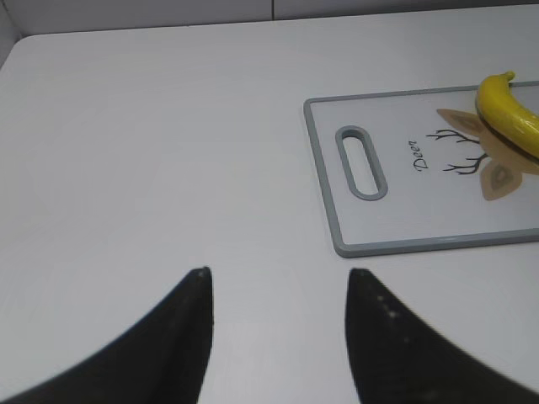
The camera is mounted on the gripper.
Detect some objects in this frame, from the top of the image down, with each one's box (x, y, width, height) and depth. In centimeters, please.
1. yellow banana: [477, 72, 62, 86]; 46.8 cm
2. white cutting board: [304, 88, 235, 170]; 43.3 cm

